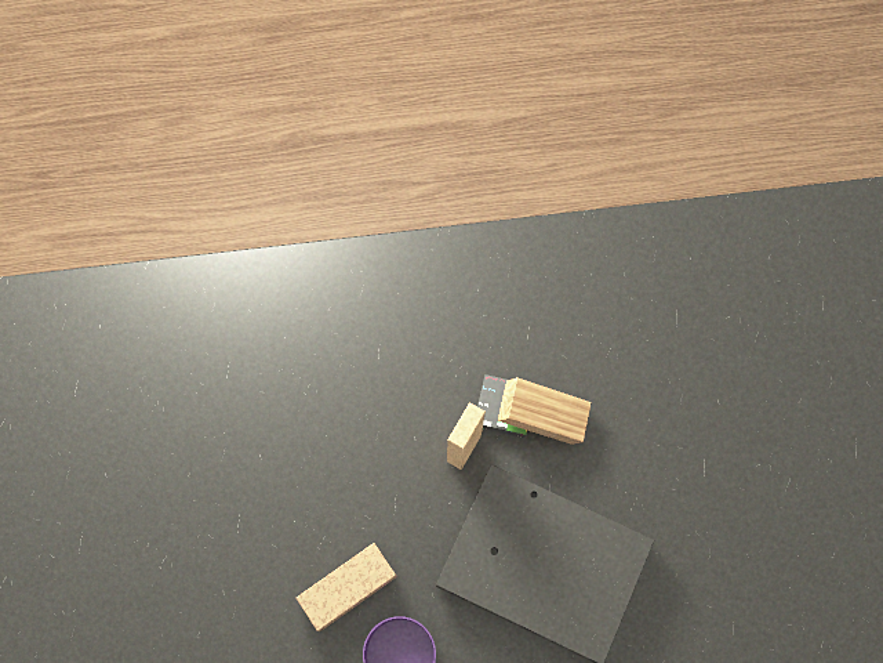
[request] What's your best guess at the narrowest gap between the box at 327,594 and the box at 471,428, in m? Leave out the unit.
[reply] 0.107
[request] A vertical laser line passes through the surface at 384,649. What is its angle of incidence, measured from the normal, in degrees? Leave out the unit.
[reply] 0
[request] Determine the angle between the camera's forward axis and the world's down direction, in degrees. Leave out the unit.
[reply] 16
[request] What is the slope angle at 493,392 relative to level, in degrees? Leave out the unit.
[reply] 0
